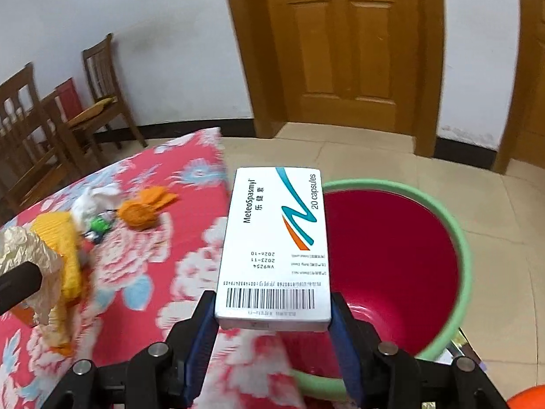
Teleop here, how wide is the white box so I can set the jaws? Answer in a sentence.
Answer: I'd estimate 48 mm.
the depth at the white box? Tell me briefly.
Answer: Estimated at 117 mm.
